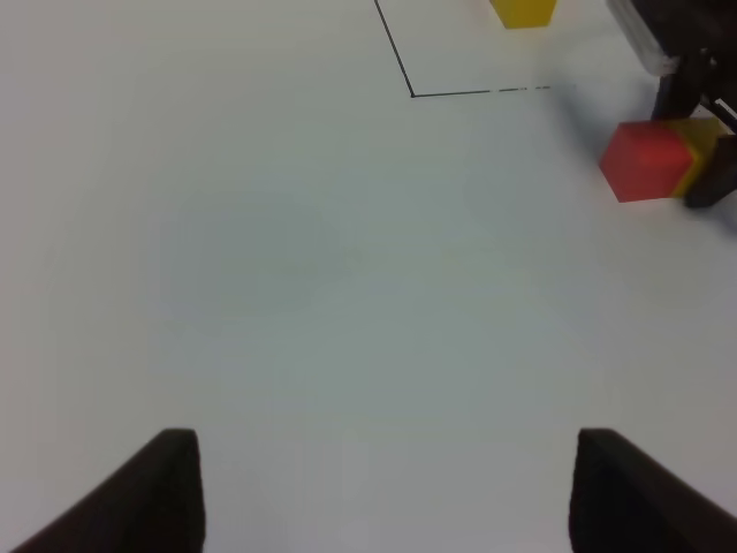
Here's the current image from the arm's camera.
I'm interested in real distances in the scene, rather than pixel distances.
Point (x=484, y=33) lies at a distance from point (x=389, y=212) of about 25.8 centimeters.
The actual distance between point (x=46, y=304) and point (x=564, y=256) is close to 33.8 centimeters.
The depth at point (x=46, y=304) is 43.0 centimeters.
Depth comparison of point (x=484, y=33) and point (x=389, y=212): the farther is point (x=484, y=33).
Measured from the camera, point (x=281, y=472) is 36.8 centimeters away.
